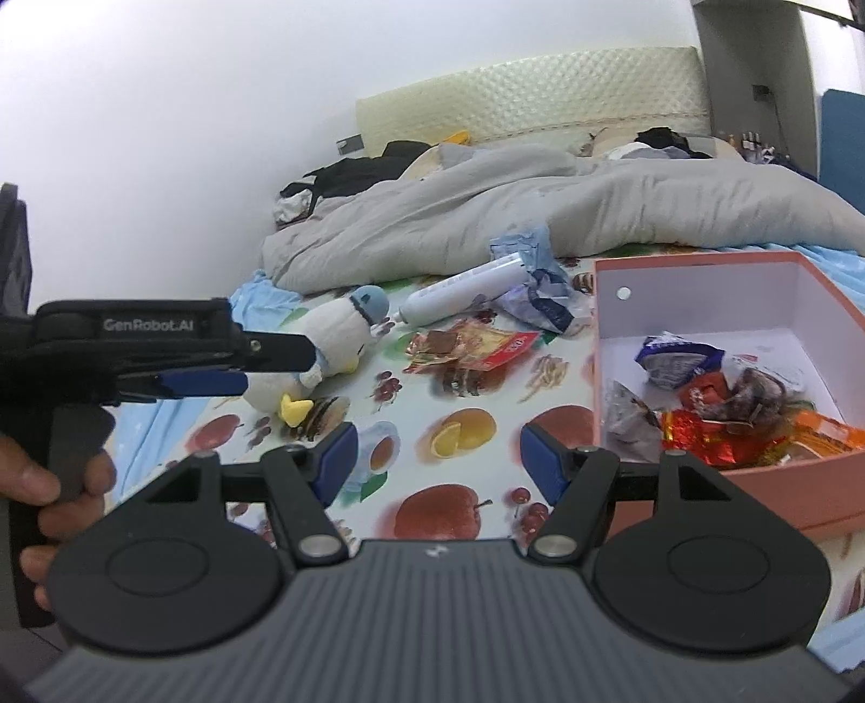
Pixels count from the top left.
Which of the image's two halves, right or left, should you print if you want the part of the box near (773, 306) in the print?
=> right
If this shot were printed on clear film and looked at from the front, would the plush duck near (338, 325) appear on the left or right of the white bottle near (481, 284)?
=> left
Suppose a caption reads 'the plush duck near (338, 325) appears on the right side of the white bottle near (481, 284)'. Is the caption in error?
=> yes
